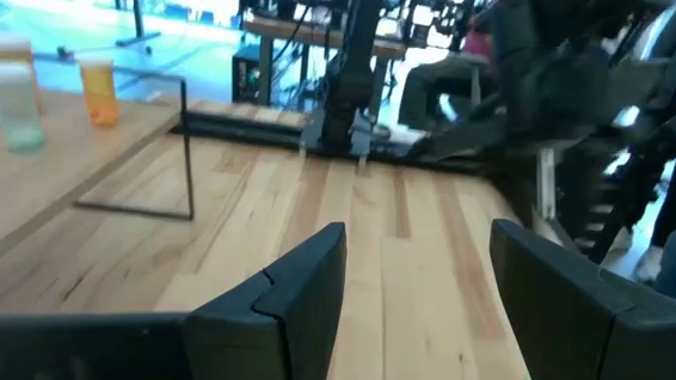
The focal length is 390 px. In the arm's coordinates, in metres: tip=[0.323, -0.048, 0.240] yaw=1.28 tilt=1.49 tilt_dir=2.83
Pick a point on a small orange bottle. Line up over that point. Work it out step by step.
Small orange bottle: at (96, 66)
Spot straight below the gripper: below the image
Gap right in the image ≈ -0.252 m
Gap up in the image ≈ 0.242 m
Image right, in the arm's axes = (cos(yaw), sin(yaw)) = (cos(1.28), sin(1.28)) = (0.287, 0.958)
Image up, in the arm's axes = (-sin(yaw), cos(yaw)) = (-0.958, 0.287)
Move = gap right × image right + gap up × image up = -0.252 × (0.287, 0.958) + 0.242 × (-0.958, 0.287) = (-0.304, -0.172) m
Goal = tip + move = (0.323, -0.048) + (-0.304, -0.172) = (0.019, -0.220) m
Distance to move = √((-0.304)² + (-0.172)²) = 0.349 m
Lined up before the move (within 0.02 m)? 0.349 ≥ 0.02, so no
